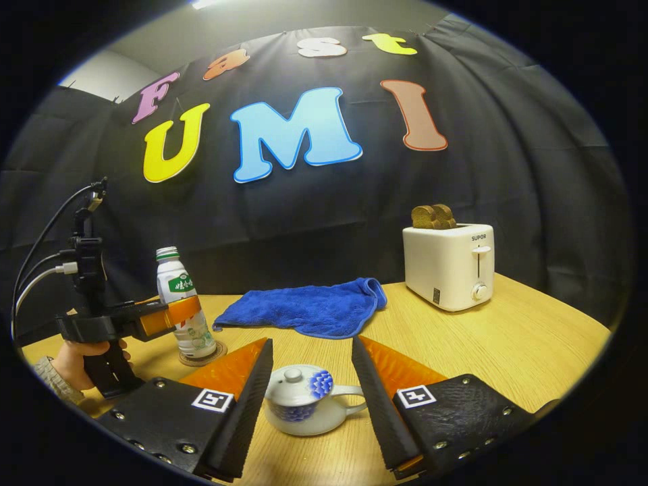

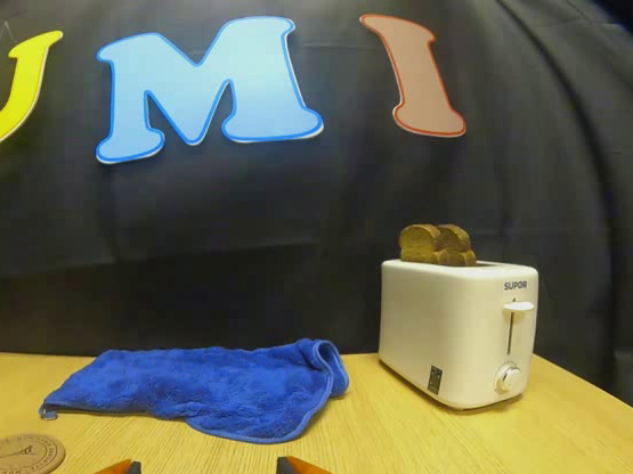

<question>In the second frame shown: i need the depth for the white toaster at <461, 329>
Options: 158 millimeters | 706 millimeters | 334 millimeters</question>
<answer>334 millimeters</answer>
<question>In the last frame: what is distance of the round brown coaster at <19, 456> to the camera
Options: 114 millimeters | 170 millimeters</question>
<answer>170 millimeters</answer>
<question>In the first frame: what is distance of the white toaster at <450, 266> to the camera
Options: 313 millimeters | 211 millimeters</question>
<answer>313 millimeters</answer>
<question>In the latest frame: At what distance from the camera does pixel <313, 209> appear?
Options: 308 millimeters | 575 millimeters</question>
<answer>575 millimeters</answer>
